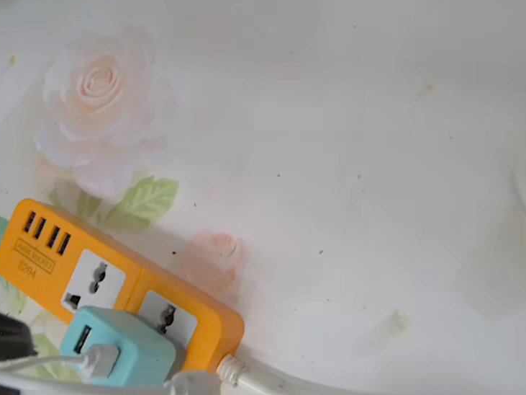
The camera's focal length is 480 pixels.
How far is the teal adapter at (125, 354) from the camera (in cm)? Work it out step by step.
Real span: about 5.2 cm
Edge pixels: (68, 327), (169, 376)
Span in pixels = sqrt((169 - 68)^2 + (376 - 327)^2) = 112 px
Depth = focal length * real span / span in pixels = 480 * 5.2 / 112 = 22.3 cm
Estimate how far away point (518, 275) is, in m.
0.227
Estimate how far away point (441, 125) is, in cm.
25.1
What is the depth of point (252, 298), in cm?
27.4
